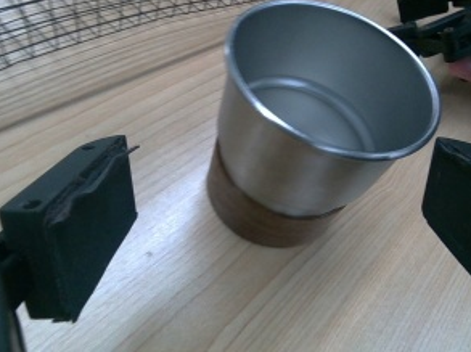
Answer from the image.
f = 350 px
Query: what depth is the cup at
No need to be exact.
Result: 16 centimetres.
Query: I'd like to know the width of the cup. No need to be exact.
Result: 7 centimetres.
